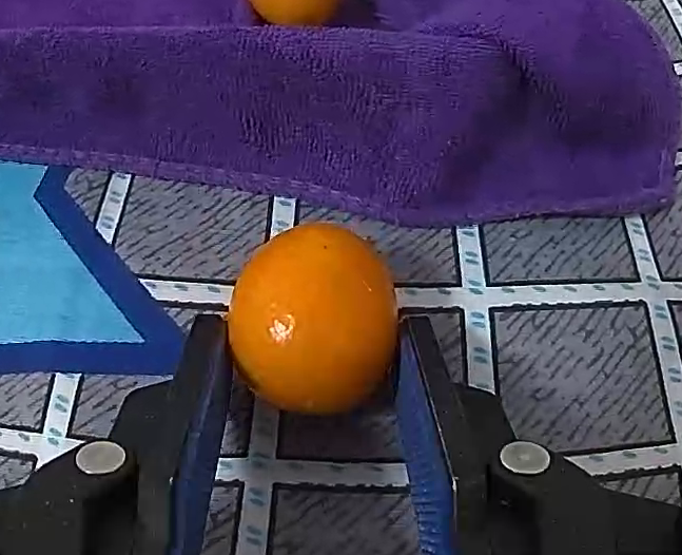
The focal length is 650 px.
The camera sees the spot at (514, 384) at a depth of 126 mm.
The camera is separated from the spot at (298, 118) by 138 mm.
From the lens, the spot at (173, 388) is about 96 mm away.
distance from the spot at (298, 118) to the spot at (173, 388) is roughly 68 mm
